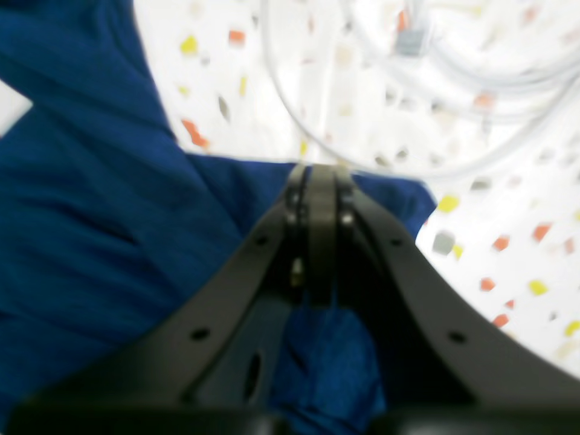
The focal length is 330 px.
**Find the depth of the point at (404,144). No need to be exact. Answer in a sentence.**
The point at (404,144) has a depth from the camera of 17 centimeters.

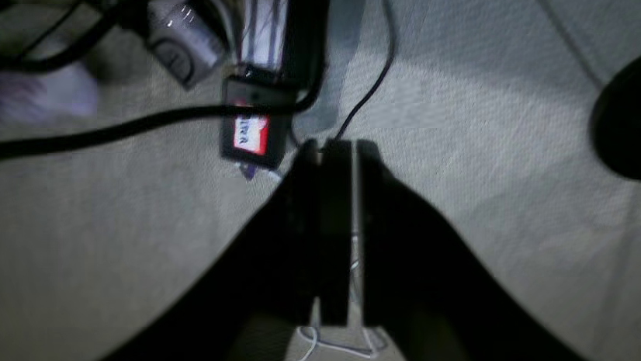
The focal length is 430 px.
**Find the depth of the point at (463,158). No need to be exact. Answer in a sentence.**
The point at (463,158) has a depth from the camera of 29 centimeters.

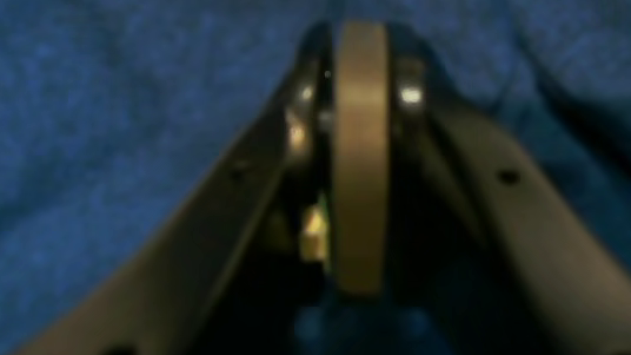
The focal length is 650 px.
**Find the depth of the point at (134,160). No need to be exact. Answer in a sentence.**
The point at (134,160) has a depth from the camera of 16 centimeters.

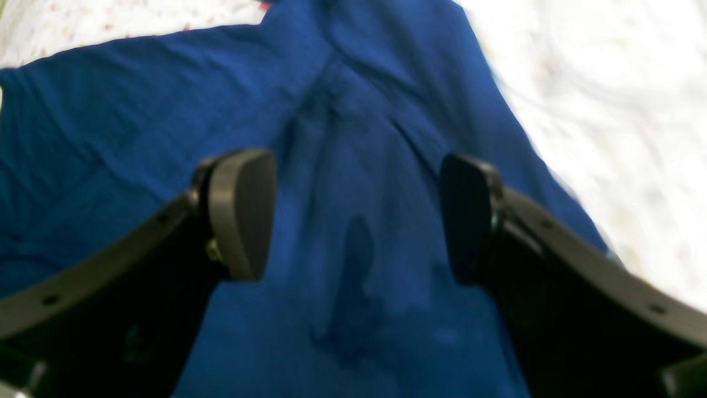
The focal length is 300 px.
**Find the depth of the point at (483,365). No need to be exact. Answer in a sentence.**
The point at (483,365) has a depth from the camera of 20 centimeters.

